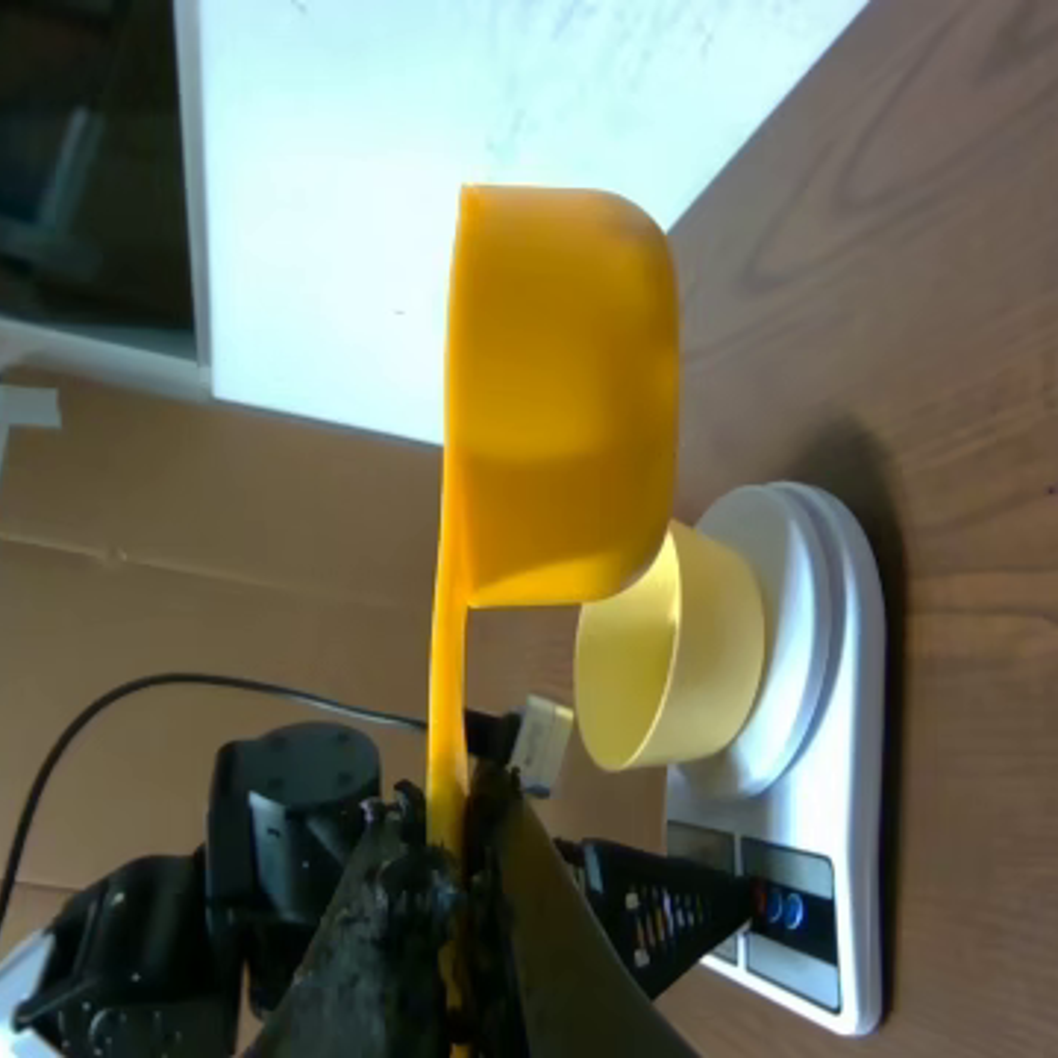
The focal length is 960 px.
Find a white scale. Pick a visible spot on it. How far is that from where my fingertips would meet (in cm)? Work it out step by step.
Where the fingertips would meet: pixel (421, 874), depth ~ 9.5 cm
White scale: pixel (774, 803), depth ~ 39.5 cm
Ahead = object depth - fingertip depth = 39.5 - 9.5 = 30.0 cm
Right of the fingertips ~ 14.6 cm
Down from the fingertips ~ 8.1 cm
Distance = sqrt(ahead**2 + right**2 + down**2) = sqrt(30.0**2 + 14.6**2 + 8.1**2) = 34.3 cm
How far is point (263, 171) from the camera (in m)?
0.737
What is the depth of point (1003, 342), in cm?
34.7
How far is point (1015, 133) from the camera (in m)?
0.361
